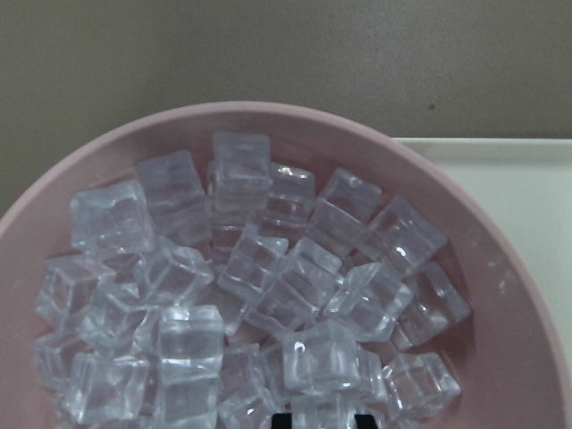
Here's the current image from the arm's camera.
Operator: From this vantage point, how far off is the spot at pixel [412, 204]?
A. 7.1cm B. 15.1cm C. 3.4cm D. 1.6cm
Robot: B. 15.1cm
Operator: I want to know how far the spot at pixel [144, 20] is from the camera.
A. 2.4cm B. 5.2cm C. 24.9cm D. 11.4cm
Robot: C. 24.9cm
Operator: Check if the spot at pixel [55, 315] is closer to camera than the spot at pixel [518, 54].
A. No B. Yes
Robot: B. Yes
Operator: I'd like the distance from the camera to the spot at pixel [61, 49].
A. 7.0cm B. 3.7cm C. 25.4cm D. 13.4cm
Robot: C. 25.4cm
Operator: Is the camera closer to the spot at pixel [484, 333] than to the spot at pixel [60, 29]?
A. No B. Yes
Robot: B. Yes
